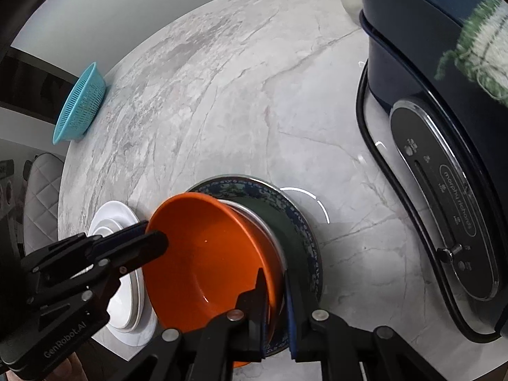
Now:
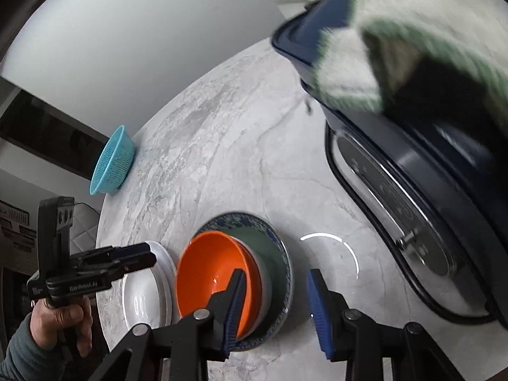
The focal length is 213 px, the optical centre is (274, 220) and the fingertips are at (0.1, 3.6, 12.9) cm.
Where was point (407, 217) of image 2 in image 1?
[465, 231]
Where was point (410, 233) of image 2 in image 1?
[457, 246]
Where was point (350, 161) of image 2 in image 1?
[404, 140]
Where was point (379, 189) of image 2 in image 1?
[437, 187]
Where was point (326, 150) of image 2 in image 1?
[357, 112]
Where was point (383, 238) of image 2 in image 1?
[423, 240]
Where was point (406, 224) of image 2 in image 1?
[457, 235]
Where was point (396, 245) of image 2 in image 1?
[436, 253]
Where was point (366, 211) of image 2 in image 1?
[408, 203]
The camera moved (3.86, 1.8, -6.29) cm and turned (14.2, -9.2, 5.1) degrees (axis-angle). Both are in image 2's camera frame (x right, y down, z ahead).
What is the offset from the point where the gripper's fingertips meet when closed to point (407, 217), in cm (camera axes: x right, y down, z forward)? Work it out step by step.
Same point in image 1: (465, 231)
Lens distortion: too large to triangulate
Depth by eye ~ 13.4 cm
Right of the camera ~ 9.7 cm
Down from the camera ~ -0.3 cm
Offset = (right, down, depth) - fingertips = (9.7, -0.3, 13.4) - (0.1, 3.6, 12.9) = (9.6, -3.9, 0.5) cm
Between the fingers? no
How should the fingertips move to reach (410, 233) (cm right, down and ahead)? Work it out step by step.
Same point in image 1: (457, 246)
Lens distortion: too large to triangulate
Depth by eye ~ 13.9 cm
Right of the camera ~ 10.4 cm
Down from the camera ~ 1.0 cm
Offset = (right, down, depth) - fingertips = (10.4, 1.0, 13.9) - (0.1, 3.6, 12.9) = (10.3, -2.6, 1.0) cm
Between the fingers? no
